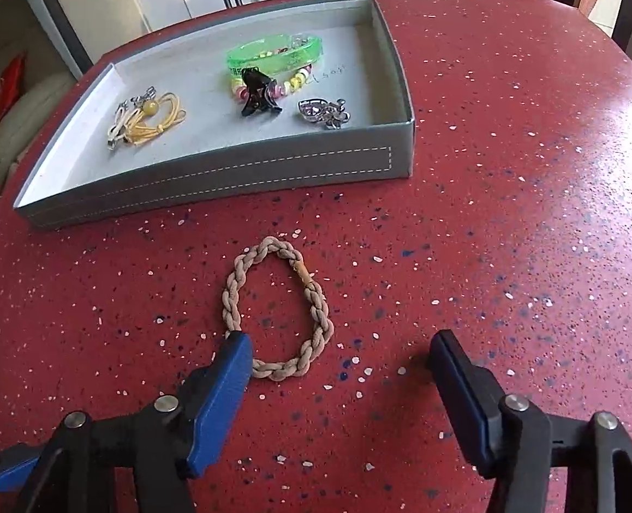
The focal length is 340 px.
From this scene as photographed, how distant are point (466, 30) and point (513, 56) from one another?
6.0cm

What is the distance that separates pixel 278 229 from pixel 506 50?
0.249m

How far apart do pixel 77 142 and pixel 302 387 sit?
0.305m

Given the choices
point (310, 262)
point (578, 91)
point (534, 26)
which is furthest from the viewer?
point (534, 26)

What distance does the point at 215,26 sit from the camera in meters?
0.263

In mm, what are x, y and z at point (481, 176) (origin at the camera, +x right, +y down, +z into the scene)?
(85, -42, 156)

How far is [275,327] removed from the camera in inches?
5.48

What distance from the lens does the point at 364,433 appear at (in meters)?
0.112

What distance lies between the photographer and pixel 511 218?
14.1cm

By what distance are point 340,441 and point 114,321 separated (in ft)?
0.428

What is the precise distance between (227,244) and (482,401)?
0.134m

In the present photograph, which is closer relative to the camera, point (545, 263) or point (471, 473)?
point (471, 473)

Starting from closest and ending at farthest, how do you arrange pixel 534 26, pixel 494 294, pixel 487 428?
1. pixel 487 428
2. pixel 494 294
3. pixel 534 26

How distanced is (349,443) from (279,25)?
0.330 m

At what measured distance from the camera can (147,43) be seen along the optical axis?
0.379 meters

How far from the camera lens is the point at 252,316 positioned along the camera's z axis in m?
0.144

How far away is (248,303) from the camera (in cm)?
14.7

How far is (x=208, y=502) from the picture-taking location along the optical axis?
4.19 inches

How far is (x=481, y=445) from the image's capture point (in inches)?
2.40

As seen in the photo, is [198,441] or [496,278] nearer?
[198,441]

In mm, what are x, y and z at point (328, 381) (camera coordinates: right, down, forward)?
(4, 49, 124)

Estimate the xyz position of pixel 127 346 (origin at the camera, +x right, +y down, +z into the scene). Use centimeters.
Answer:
(-9.7, 4.6, 14.8)

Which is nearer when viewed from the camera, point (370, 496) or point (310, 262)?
point (370, 496)
